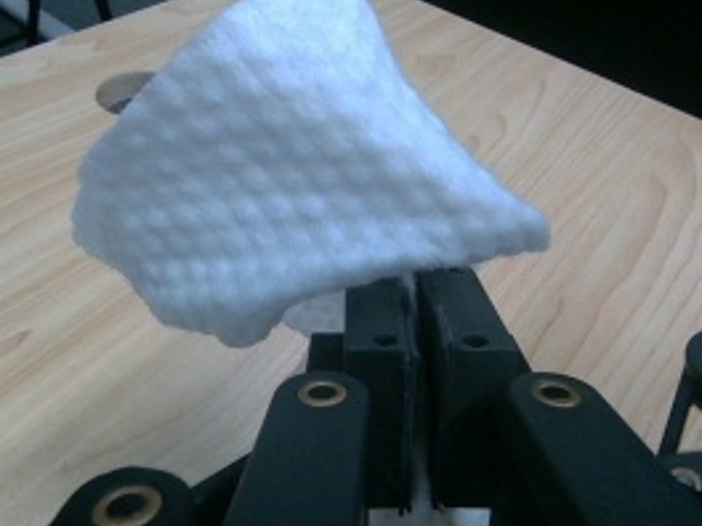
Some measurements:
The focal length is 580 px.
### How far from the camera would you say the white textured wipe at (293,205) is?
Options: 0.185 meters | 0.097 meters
0.097 meters

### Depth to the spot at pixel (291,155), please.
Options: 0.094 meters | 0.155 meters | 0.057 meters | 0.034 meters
0.094 meters

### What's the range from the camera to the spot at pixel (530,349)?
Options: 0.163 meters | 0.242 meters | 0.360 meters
0.242 meters

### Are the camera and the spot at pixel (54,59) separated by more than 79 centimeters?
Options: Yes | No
No

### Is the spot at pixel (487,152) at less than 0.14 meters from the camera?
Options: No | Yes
No

